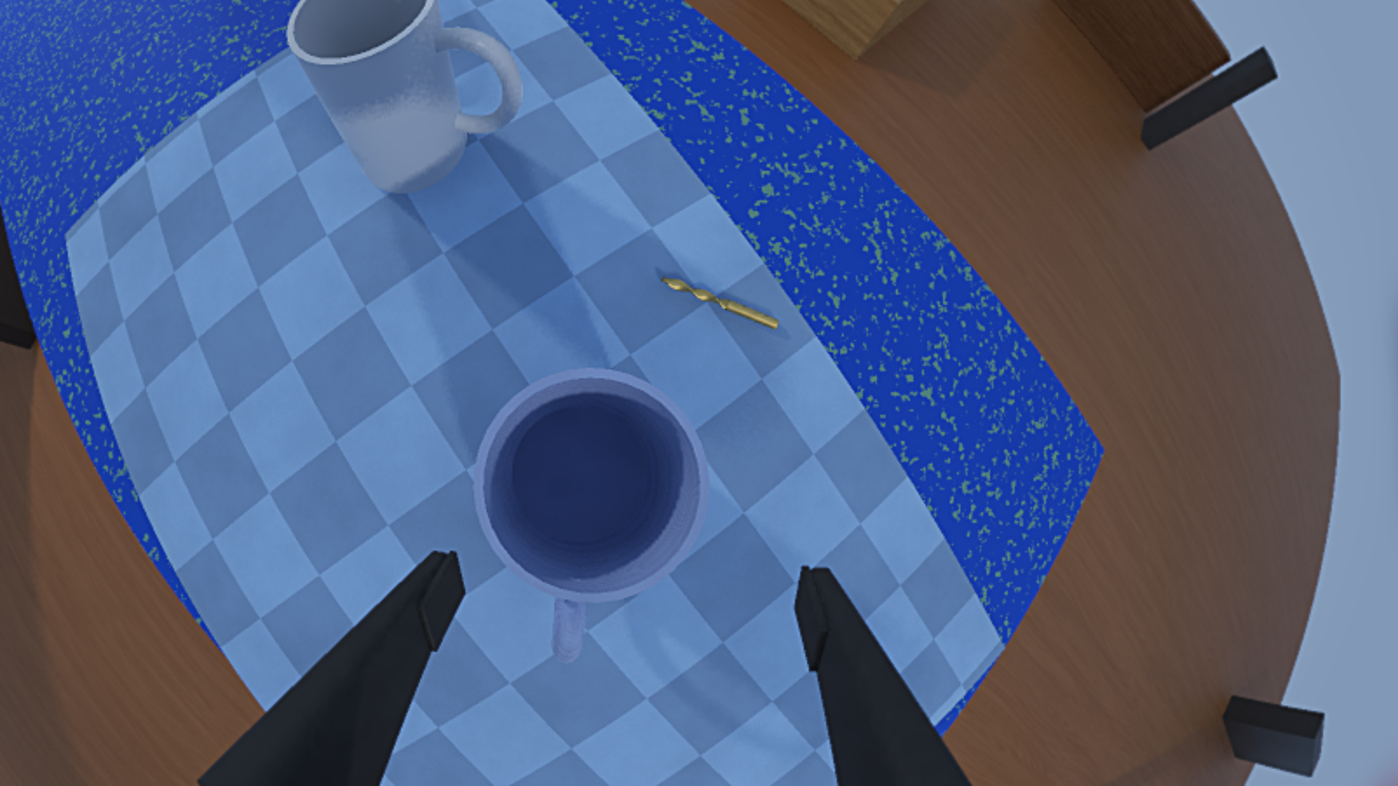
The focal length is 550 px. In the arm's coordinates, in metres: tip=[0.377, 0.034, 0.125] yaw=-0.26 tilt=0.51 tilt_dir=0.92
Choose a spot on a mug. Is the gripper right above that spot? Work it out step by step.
Mug: pixel (590, 490)
Going straight down, the gripper lands at: (588, 514)
Error right in the image ≈ 0.001 m
Error up in the image ≈ 0.012 m
Image right, in the arm's axes = (cos(yaw), sin(yaw)) = (cos(-0.26), sin(-0.26)) = (0.966, -0.257)
Image up, in the arm's axes = (-sin(yaw), cos(yaw)) = (0.257, 0.966)
Move = error right × image right + error up × image up = 0.001 × (0.966, -0.257) + 0.012 × (0.257, 0.966) = (0.004, 0.011) m
Target = tip + move = (0.377, 0.034) + (0.004, 0.011) = (0.381, 0.045) m
Distance to move = √(0.004² + 0.011²) = 0.012 m
Lined up (within 0.02 m)? 0.012 < 0.02, so yes
